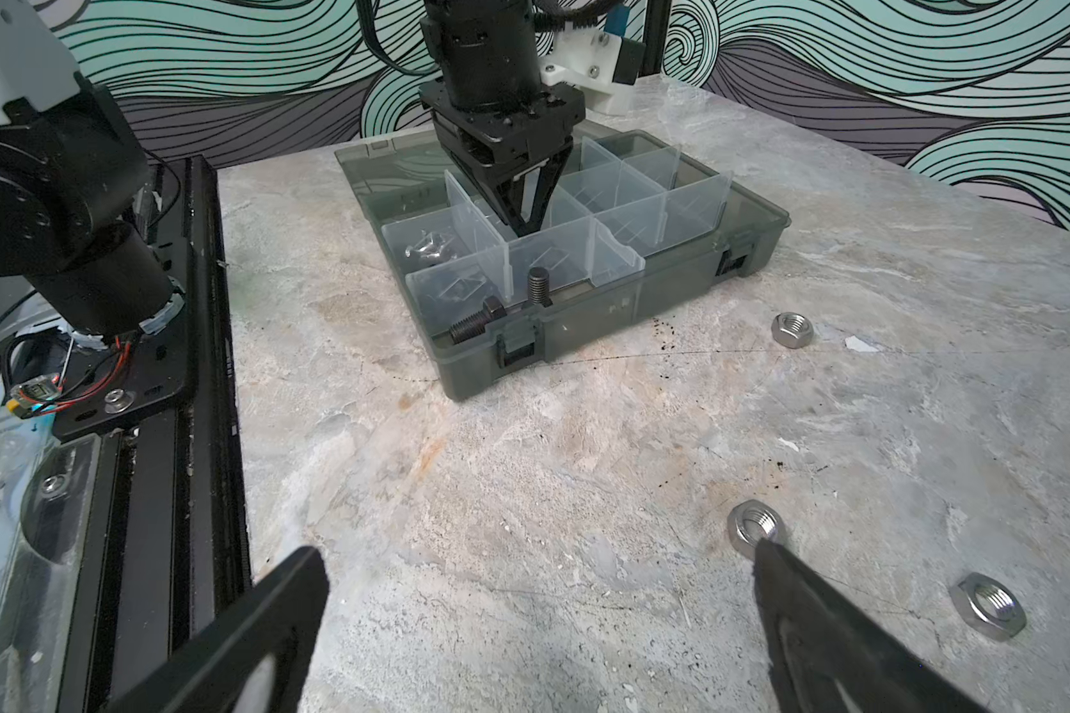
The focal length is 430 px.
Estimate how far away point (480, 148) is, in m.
0.261
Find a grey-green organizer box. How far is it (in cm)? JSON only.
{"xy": [404, 189], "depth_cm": 38.1}
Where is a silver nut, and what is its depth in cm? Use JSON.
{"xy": [988, 607], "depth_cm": 19.4}
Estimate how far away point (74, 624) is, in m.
0.193
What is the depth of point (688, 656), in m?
0.187
